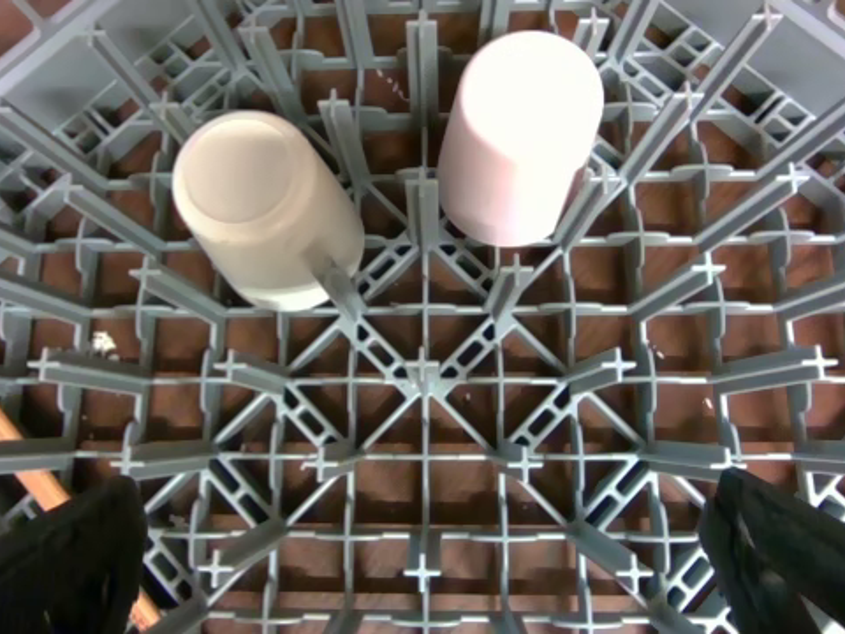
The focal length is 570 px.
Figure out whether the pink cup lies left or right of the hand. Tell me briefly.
Easy: right.

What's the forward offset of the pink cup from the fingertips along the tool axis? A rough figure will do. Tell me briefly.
Around 6 in forward.

